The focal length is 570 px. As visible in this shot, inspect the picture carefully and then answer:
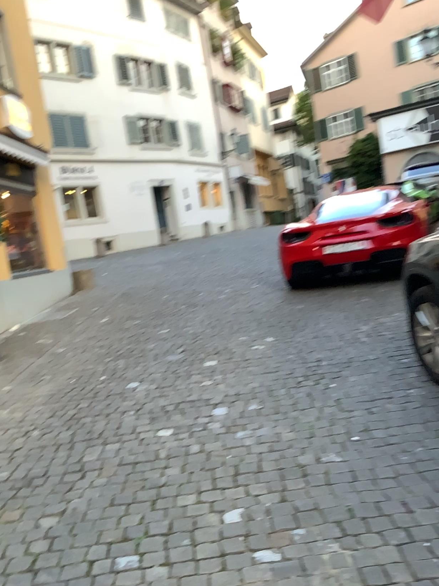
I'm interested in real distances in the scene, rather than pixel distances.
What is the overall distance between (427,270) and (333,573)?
2.12 metres

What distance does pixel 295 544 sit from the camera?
2.25 meters

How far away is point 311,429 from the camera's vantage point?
3.34 metres

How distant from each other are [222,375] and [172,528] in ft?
7.24

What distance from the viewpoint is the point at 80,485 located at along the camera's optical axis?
3038mm

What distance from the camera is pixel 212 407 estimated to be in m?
3.95

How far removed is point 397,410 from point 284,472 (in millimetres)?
951

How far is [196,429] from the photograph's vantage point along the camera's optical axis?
3.60 meters

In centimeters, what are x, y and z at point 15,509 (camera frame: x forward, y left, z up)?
(288, 103, -109)

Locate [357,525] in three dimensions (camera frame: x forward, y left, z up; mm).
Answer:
(2331, -563, -952)

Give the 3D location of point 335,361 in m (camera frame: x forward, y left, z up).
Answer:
(4.51, -0.92, -0.54)

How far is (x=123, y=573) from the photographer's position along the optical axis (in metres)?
2.22

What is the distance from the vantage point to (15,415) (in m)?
4.39

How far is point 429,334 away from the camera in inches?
146

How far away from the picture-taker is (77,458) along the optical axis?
3402 mm
